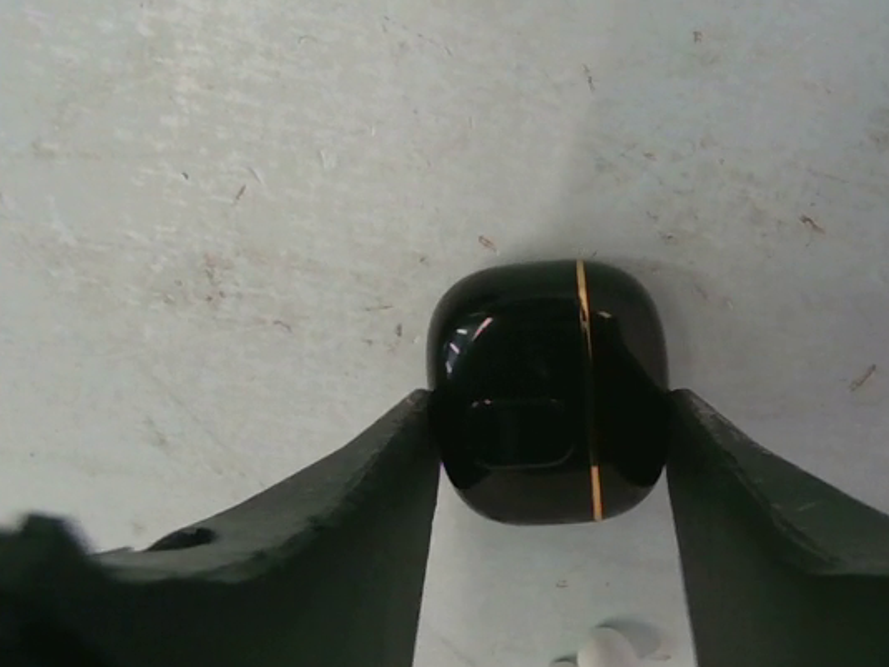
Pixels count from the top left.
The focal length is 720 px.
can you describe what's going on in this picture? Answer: a shiny black rounded object with a thin gold line sits between two dark gripper fingers. below it is a pale, scuffed surface with small brownish marks, and part of something white shows at the bottom edge.
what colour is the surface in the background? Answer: light grey
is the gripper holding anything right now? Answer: yes, it has a glossy black rounded object with a gold stripe between its fingers.
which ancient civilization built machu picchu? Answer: the inca
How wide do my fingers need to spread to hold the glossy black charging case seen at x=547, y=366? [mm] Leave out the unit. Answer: 44
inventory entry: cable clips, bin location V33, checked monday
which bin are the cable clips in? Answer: V33
